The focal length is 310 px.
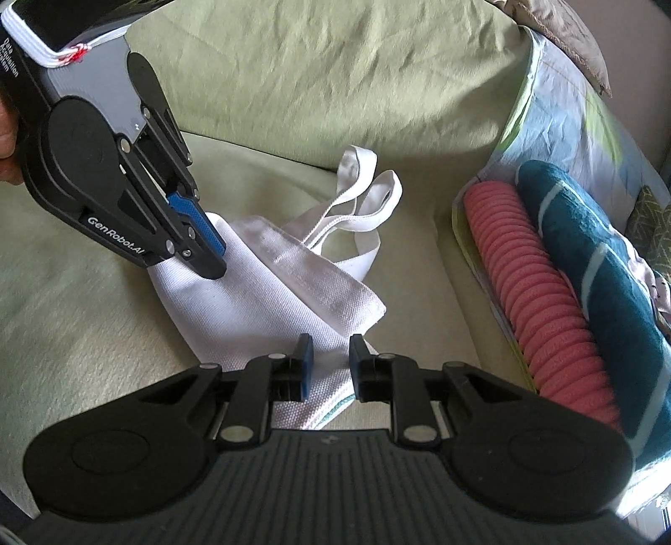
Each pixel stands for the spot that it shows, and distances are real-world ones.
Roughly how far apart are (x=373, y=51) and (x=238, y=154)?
0.901 feet

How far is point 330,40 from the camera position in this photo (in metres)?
0.40

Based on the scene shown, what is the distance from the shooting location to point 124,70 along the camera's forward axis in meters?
0.10

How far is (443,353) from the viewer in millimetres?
275

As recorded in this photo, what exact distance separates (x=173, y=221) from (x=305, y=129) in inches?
15.93

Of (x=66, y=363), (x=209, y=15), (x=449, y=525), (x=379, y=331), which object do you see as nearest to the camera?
(x=449, y=525)

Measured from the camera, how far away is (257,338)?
0.15 metres

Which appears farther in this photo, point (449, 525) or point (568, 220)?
point (568, 220)

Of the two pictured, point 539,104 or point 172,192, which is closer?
point 172,192

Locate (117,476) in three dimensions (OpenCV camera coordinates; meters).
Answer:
(-0.037, 0.035, 0.037)

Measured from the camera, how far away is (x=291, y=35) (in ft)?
1.29

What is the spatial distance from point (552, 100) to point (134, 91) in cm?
61.7

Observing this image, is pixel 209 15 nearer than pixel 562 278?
No

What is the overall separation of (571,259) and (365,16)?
461mm

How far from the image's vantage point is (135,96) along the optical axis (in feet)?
0.38

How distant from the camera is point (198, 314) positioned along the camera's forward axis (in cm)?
16.0

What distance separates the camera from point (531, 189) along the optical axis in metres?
0.41

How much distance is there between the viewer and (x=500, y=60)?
14.81 inches

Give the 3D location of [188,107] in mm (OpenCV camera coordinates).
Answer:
(-239, -289, 451)

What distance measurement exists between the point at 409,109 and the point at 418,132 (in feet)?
0.14

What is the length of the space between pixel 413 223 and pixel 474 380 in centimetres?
45.2

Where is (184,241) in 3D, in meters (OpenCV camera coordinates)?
(-0.072, -0.017, 0.146)

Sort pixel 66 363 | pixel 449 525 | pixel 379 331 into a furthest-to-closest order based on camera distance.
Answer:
pixel 379 331 > pixel 66 363 > pixel 449 525
